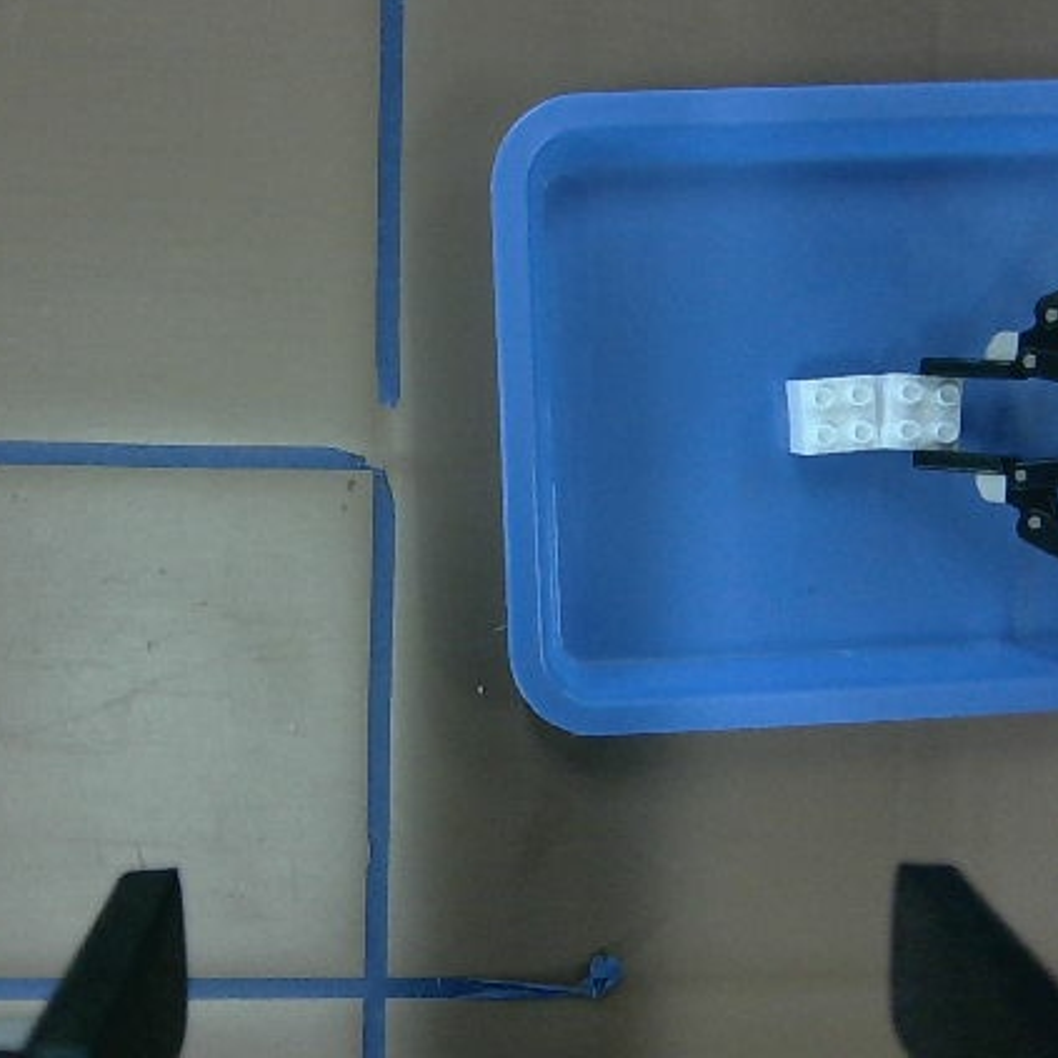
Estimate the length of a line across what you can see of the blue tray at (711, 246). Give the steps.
Physical size: about 26.4 cm
Edge pixels: (859, 89), (883, 719)
Size in the image = sqrt((883 - 859)^2 + (719 - 89)^2) = 630 px
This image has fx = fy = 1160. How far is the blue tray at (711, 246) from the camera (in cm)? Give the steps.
Distance from the camera = focal length * physical size / size in the image = 1160 * 26.4 / 630 = 48.6 cm
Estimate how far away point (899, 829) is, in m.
0.530
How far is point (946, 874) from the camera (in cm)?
14.2
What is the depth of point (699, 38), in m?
0.503
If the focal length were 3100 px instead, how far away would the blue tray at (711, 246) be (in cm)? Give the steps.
Distance from the camera = focal length * physical size / size in the image = 3100 * 26.4 / 630 = 129.9 cm
